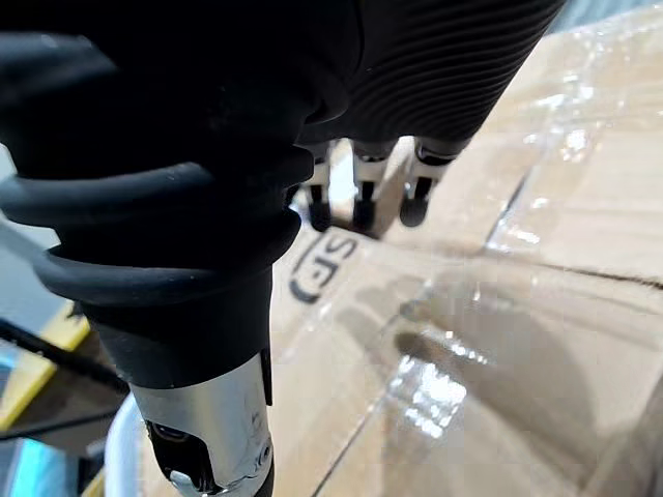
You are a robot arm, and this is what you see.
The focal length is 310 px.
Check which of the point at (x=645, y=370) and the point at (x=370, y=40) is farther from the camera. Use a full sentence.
Looking at the point at (x=645, y=370) and the point at (x=370, y=40), the one further back is the point at (x=645, y=370).
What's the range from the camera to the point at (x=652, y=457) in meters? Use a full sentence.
The point at (x=652, y=457) sits 0.10 metres from the camera.
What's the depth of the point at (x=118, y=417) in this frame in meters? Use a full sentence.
The point at (x=118, y=417) lies at roughly 0.34 metres from the camera.
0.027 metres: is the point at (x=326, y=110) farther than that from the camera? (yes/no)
yes
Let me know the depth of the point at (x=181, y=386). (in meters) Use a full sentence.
Looking through the camera, the point at (x=181, y=386) is about 0.06 metres away.
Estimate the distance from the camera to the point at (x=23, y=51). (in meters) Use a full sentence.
The picture puts the point at (x=23, y=51) at a depth of 0.04 metres.
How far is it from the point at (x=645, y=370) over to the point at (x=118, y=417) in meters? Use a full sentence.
In the real scene, the point at (x=645, y=370) and the point at (x=118, y=417) are separated by 0.43 metres, point to point.
